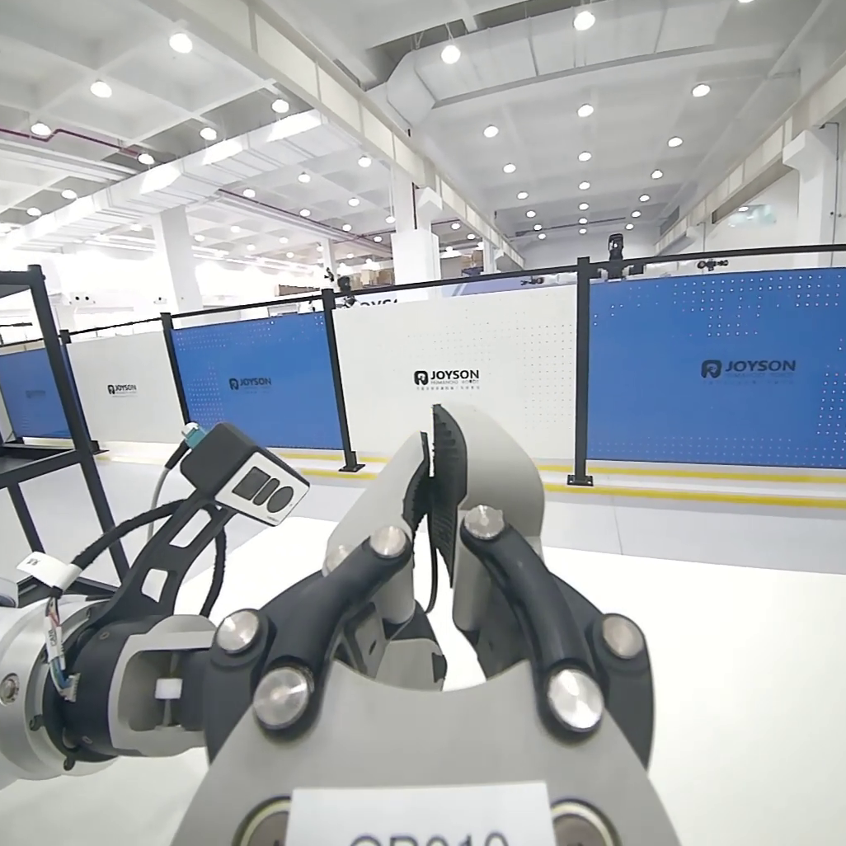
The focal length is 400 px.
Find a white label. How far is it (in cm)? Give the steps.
Pixel: (423, 817)
Edge pixels: (289, 813), (550, 813)
Apparent size = 550 - 289 = 261 px
Real size ~ 3.1 cm
Distance from the camera = focal length * real size / apparent size = 400 * 3.1 / 261 = 4.8 cm
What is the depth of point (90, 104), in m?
3.373
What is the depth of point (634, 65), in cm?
351.4
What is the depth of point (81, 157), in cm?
400.4
